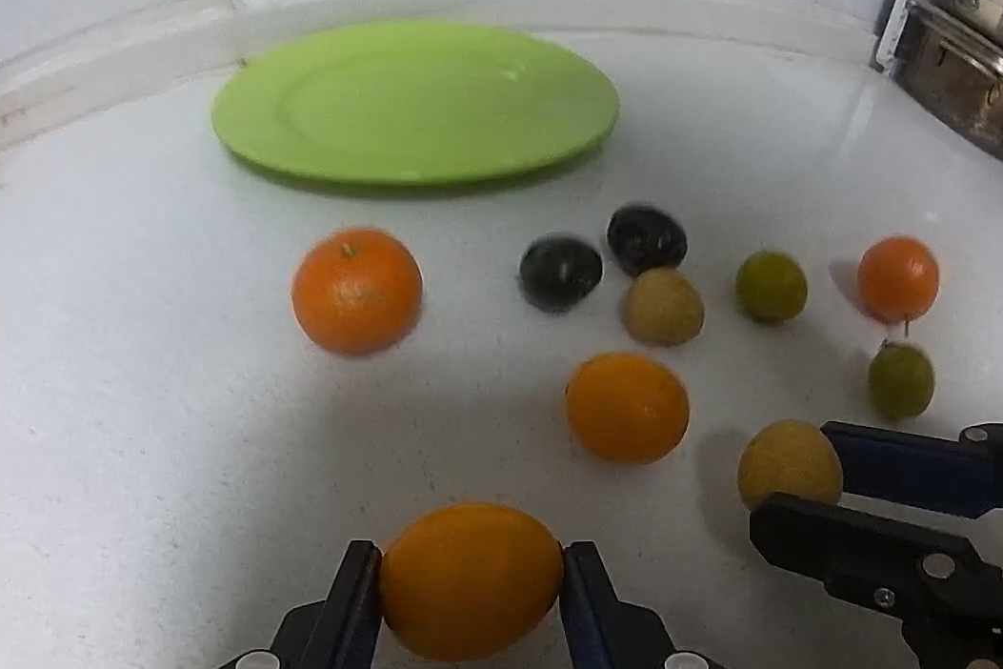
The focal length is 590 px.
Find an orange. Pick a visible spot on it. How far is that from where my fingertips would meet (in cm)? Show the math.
Where the fingertips would meet: at (469, 561), depth ≈ 13.1 cm
Orange: at (469, 580), depth ≈ 10.4 cm
Forward = object depth - fingertip depth = 10.4 - 13.1 = -2.7 cm
Right of the fingertips ≈ 0.0 cm
Down from the fingertips ≈ -0.3 cm
Distance = √(forward² + right² + down²) = √((-2.7)² + 0.0² + (-0.3)²) = 2.7 cm
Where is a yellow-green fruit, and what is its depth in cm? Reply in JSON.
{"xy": [771, 279], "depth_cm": 19.2}
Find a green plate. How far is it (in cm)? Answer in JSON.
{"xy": [394, 99], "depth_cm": 28.9}
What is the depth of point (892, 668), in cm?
12.7
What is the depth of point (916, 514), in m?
0.156
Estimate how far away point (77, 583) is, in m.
0.132
